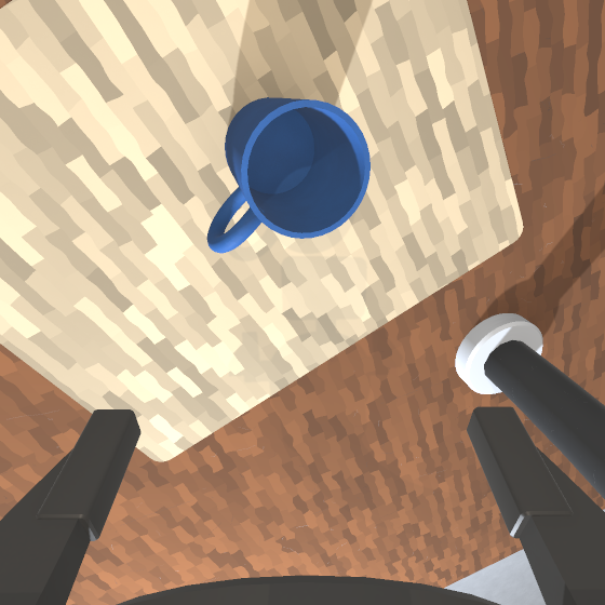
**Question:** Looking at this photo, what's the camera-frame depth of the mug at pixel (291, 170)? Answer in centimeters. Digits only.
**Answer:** 29

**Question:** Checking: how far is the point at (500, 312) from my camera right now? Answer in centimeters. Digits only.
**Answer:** 41

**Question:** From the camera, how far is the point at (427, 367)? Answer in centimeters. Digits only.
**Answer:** 42

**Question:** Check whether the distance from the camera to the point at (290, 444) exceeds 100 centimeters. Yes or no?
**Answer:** no

